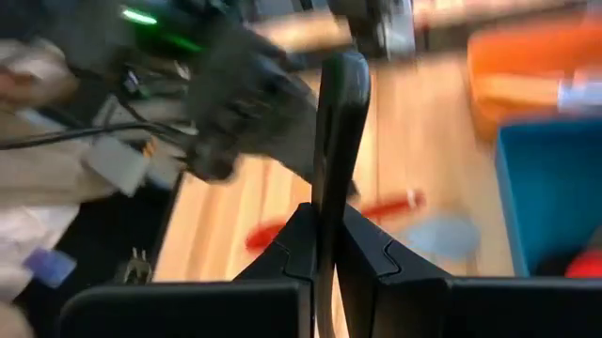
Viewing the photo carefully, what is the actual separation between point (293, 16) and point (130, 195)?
61.1cm

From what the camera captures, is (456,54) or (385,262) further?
(456,54)

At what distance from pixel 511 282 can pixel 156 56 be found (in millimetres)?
239

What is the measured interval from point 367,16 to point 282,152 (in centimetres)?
41.4

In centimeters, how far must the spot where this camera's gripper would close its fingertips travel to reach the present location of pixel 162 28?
17.7

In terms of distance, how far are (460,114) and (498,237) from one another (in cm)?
19.8

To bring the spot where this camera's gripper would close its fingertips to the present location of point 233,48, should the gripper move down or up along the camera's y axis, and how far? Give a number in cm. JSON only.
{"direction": "up", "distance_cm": 8.2}

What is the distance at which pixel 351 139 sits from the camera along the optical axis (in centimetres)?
7.1

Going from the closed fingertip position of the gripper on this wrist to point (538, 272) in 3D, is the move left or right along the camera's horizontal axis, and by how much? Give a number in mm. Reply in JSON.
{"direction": "right", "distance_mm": 256}

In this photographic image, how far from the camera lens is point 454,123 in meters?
0.477

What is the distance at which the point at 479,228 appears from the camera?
39.4 centimetres

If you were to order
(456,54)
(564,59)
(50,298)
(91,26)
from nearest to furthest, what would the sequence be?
(91,26) < (564,59) < (456,54) < (50,298)

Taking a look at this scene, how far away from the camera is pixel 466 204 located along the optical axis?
1.356 feet

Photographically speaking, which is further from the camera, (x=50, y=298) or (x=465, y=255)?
(x=50, y=298)

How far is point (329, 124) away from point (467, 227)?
1.237ft

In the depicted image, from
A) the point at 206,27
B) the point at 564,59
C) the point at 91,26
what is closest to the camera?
the point at 91,26

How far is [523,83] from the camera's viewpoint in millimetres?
424

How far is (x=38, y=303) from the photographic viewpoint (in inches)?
28.11

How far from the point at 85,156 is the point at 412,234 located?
880 mm

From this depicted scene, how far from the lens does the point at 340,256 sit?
0.284 ft

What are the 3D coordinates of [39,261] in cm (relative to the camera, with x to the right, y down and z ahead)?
(-59.8, 21.8, 69.9)

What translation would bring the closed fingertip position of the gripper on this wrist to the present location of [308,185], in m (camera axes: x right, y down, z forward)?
(0.003, 0.012, 0.399)

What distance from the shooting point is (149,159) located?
0.783 meters

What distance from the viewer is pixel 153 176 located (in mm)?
779

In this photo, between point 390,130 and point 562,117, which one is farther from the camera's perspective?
point 390,130

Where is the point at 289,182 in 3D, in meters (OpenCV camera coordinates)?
(-0.018, 0.026, 0.523)

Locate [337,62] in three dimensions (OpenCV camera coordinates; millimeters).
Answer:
(9, -24, 71)
